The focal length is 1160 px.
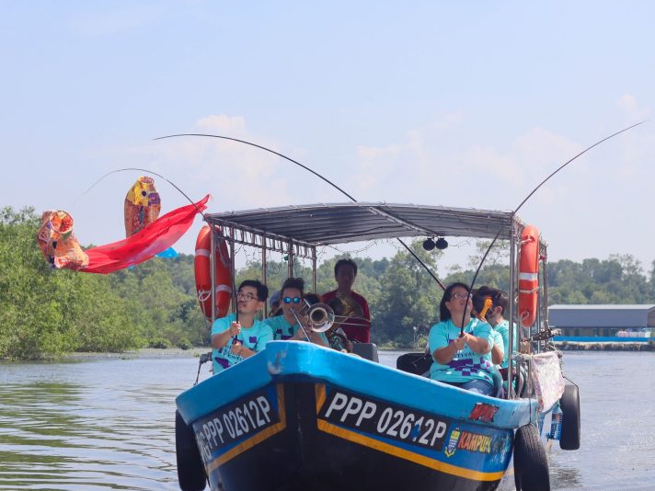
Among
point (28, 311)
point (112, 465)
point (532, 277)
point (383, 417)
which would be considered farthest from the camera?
point (28, 311)

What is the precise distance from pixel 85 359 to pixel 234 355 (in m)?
52.1

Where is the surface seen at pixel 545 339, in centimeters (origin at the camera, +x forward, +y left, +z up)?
(1341, -255, -110)

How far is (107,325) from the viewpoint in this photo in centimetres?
7483

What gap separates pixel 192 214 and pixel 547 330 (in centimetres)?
462

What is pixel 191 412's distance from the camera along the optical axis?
8905 mm

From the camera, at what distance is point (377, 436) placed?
26.6ft

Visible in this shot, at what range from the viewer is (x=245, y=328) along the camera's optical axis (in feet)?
31.2

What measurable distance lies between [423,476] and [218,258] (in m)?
3.29

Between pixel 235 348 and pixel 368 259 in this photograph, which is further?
pixel 368 259

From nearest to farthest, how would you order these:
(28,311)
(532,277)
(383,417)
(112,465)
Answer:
(383,417), (532,277), (112,465), (28,311)

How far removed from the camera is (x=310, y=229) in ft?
39.4

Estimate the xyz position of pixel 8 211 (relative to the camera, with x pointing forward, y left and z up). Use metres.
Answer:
(64.00, 17.36, 1.82)

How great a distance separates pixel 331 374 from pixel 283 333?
275 cm

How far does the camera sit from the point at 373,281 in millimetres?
19617

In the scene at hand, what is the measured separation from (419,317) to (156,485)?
5.80 meters

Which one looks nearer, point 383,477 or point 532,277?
point 383,477

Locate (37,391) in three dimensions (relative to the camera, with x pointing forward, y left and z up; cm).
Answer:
(2779, 689, -347)

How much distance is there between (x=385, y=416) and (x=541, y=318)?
21.0ft

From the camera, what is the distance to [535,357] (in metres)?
11.2

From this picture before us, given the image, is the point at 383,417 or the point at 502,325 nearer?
the point at 383,417

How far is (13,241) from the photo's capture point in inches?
2442

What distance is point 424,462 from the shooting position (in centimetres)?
836
